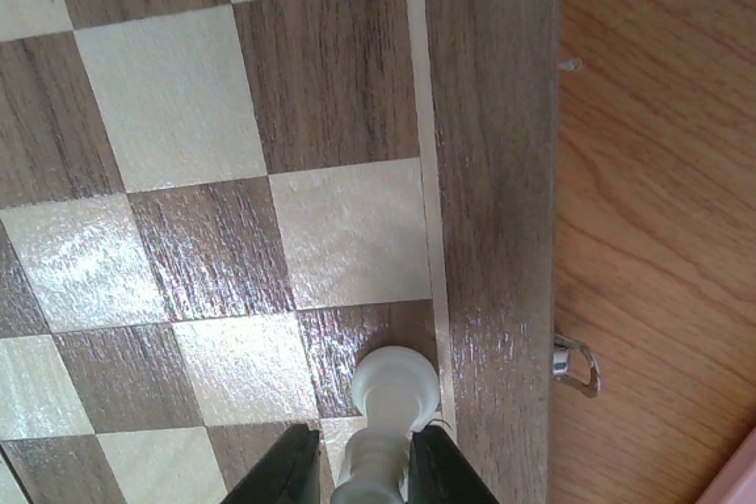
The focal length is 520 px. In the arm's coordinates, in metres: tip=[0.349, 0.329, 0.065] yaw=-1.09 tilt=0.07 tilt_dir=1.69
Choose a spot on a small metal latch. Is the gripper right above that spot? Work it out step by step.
Small metal latch: pixel (565, 344)
Spot straight below the gripper: (368, 453)
Gap right in the picture ≈ 0.046 m
Gap up in the picture ≈ 0.002 m
Picture right, in the arm's axes = (cos(yaw), sin(yaw)) = (cos(-1.09), sin(-1.09)) = (0.462, -0.887)
Picture up, in the arm's axes = (-sin(yaw), cos(yaw)) = (0.887, 0.462)
Move = gap right × picture right + gap up × picture up = 0.046 × (0.462, -0.887) + 0.002 × (0.887, 0.462) = (0.023, -0.040) m
New position = tip + move = (0.349, 0.329) + (0.023, -0.040) = (0.372, 0.289) m
Distance to move = √(0.023² + (-0.040)²) = 0.046 m
Lined up (within 0.02 m)? 0.046 ≥ 0.02, so no
